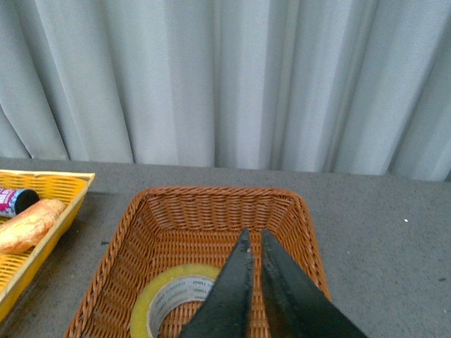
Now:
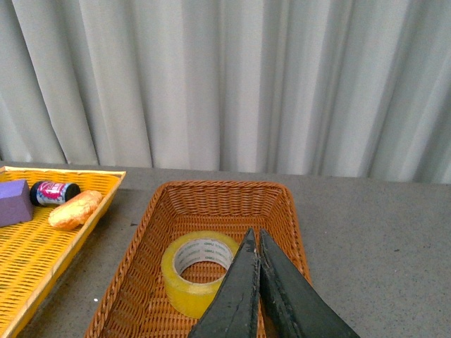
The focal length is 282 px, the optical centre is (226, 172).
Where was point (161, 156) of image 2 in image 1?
[144, 151]
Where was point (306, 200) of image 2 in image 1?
[321, 206]
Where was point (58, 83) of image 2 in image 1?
[5, 58]
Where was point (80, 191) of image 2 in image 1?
[38, 198]
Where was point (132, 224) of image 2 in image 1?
[103, 242]
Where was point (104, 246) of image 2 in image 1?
[64, 276]
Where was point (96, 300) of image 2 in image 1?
out of view
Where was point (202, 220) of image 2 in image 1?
[192, 237]
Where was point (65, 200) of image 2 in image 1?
[15, 212]
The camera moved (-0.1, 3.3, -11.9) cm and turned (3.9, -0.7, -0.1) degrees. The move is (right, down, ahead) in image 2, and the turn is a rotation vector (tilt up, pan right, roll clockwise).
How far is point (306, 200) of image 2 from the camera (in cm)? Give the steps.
In image 1: (321, 206)
Lens distortion: small
Corrected for the turn = (321, 206) rotated by (-3.9, 0.7, 0.1) degrees = (326, 226)
Disparity in y = 226 - 200 = 26 px
Pixels from centre = 226 - 172 = 54 px
Depth = (focal length * move down - pixels from centre * move ahead) / disparity = (282 * 3.3 - 54 * (-11.9)) / 26 = (930.6 - (-642.6)) / 26 = 1573.2 / 26 = 60.5 cm
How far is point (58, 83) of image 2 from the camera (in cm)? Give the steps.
In image 1: (5, 58)
Lens distortion: small
Corrected for the turn = (5, 58) rotated by (-3.9, 0.7, 0.1) degrees = (16, 80)
Disparity in x = 16 - 58 = -42 px
Pixels from centre = 16 - 226 = -210 px
Depth = (focal length * move right - pixels from centre * move ahead) / disparity = (282 * (-0.1) - (-210) * (-11.9)) / (-42) = (-28.2 - 2499) / (-42) = -2527.2 / (-42) = 60.2 cm
